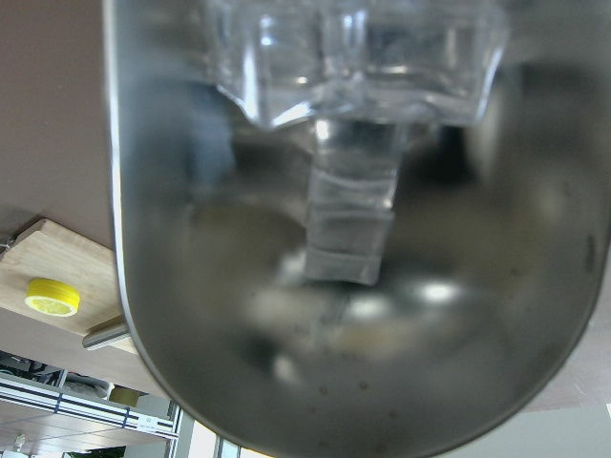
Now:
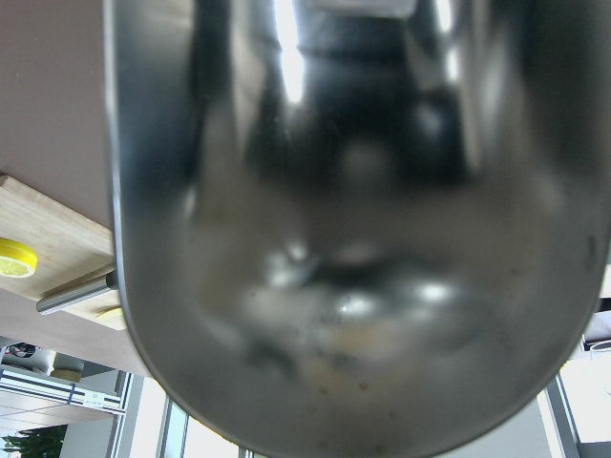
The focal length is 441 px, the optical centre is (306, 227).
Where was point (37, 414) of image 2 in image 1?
[95, 436]
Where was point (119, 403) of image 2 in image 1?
[172, 427]
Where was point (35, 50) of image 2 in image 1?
[61, 97]
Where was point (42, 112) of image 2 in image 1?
[73, 157]
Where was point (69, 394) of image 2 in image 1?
[123, 418]
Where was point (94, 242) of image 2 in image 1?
hidden
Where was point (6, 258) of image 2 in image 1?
[49, 298]
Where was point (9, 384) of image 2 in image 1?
[67, 407]
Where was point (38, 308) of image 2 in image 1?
[85, 344]
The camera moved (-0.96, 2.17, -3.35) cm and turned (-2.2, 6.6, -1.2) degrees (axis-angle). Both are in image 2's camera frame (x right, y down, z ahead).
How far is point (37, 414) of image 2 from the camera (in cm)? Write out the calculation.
Same point in image 1: (95, 436)
Lens distortion: small
Corrected for the turn = (95, 436) rotated by (2.2, -6.6, 1.2) degrees = (29, 423)
Disparity in y = 423 - 414 = 9 px, too small to triangulate
Estimated depth ~ 170.0 cm
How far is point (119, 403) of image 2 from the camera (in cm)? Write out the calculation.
Same point in image 1: (172, 427)
Lens distortion: small
Corrected for the turn = (172, 427) rotated by (2.2, -6.6, 1.2) degrees = (113, 412)
Disparity in y = 412 - 403 = 9 px, too small to triangulate
Estimated depth ~ 170.9 cm
